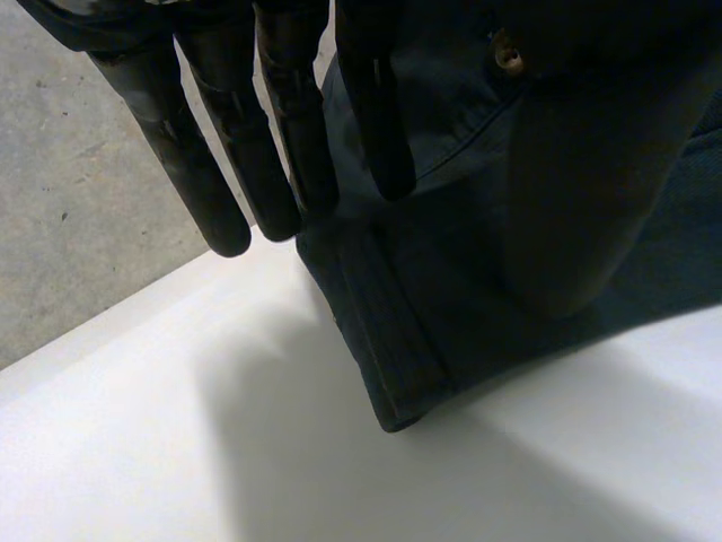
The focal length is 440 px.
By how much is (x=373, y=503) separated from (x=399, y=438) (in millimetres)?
35

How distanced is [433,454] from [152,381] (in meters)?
0.231

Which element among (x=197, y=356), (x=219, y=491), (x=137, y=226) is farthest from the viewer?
(x=137, y=226)

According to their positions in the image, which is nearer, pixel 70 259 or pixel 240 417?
pixel 240 417

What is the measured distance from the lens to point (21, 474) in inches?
11.84

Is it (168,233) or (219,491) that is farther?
(168,233)

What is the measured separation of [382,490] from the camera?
0.218 metres

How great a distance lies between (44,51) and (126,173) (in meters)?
0.124

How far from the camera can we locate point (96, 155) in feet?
1.438

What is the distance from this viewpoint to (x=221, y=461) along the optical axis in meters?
0.264

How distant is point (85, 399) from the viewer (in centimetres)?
34.9

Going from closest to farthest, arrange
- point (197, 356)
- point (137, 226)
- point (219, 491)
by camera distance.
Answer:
point (219, 491) → point (197, 356) → point (137, 226)

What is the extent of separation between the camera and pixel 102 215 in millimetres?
448

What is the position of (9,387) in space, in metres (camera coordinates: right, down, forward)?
(-0.312, 0.100, 0.388)

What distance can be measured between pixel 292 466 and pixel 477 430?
103 millimetres

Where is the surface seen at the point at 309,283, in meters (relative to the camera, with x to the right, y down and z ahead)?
(-0.045, 0.008, 0.381)

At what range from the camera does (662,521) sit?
0.176 metres

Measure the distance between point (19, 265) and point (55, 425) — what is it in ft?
0.584

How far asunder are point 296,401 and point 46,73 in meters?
0.392

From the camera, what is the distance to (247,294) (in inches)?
15.73

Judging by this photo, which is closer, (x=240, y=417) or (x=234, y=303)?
(x=240, y=417)

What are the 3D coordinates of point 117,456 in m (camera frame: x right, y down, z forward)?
(-0.163, 0.121, 0.292)

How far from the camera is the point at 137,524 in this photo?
0.248 metres
